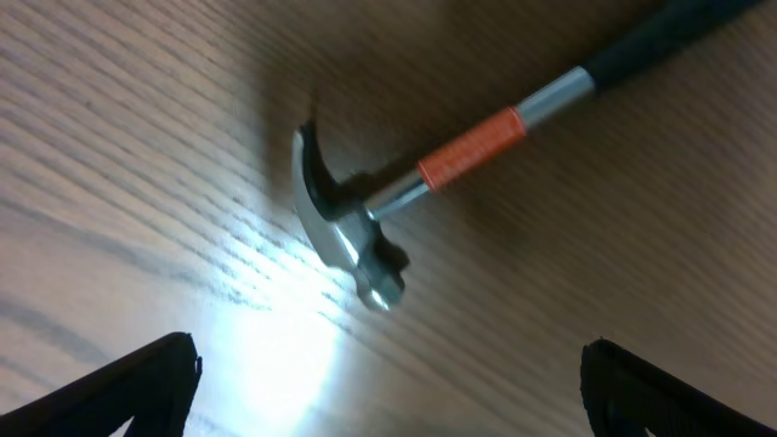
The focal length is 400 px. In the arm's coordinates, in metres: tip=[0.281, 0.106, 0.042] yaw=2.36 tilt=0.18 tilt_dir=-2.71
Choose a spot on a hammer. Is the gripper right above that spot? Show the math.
Hammer: pixel (341, 214)
Going straight down, the gripper lands at: (381, 282)
Error right in the image ≈ -0.013 m
Error up in the image ≈ 0.025 m
Image right, in the arm's axes = (cos(yaw), sin(yaw)) = (cos(2.36), sin(2.36)) = (-0.710, 0.704)
Image up, in the arm's axes = (-sin(yaw), cos(yaw)) = (-0.704, -0.710)
Move = error right × image right + error up × image up = -0.013 × (-0.710, 0.704) + 0.025 × (-0.704, -0.710) = (-0.008, -0.027) m
Target = tip + move = (0.281, 0.106) + (-0.008, -0.027) = (0.273, 0.079) m
Length of the move = √((-0.008)² + (-0.027)²) = 0.028 m
Lined up (within 0.02 m)? 0.028 ≥ 0.02, so no
